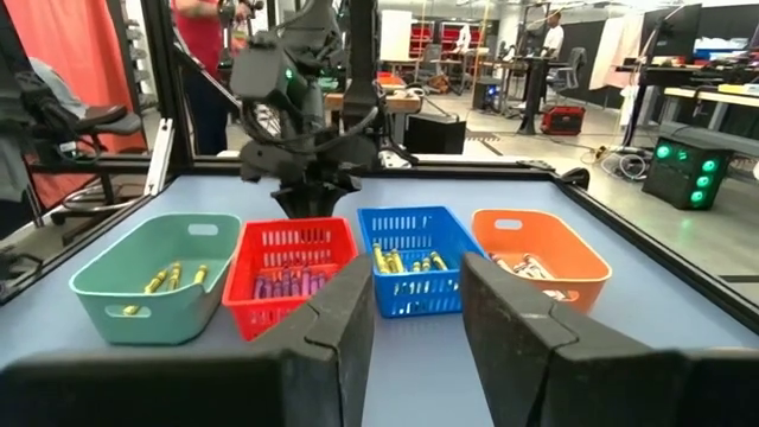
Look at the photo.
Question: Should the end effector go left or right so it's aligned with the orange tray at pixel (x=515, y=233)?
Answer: right

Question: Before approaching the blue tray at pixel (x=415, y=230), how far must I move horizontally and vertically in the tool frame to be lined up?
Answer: 34 mm to the right, 132 mm down

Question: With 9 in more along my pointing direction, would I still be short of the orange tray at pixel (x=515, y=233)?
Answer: yes

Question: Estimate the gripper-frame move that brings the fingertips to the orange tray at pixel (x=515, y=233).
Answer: 155 mm to the right, 132 mm down, 340 mm forward

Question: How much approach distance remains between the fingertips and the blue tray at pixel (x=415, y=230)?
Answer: 346 mm

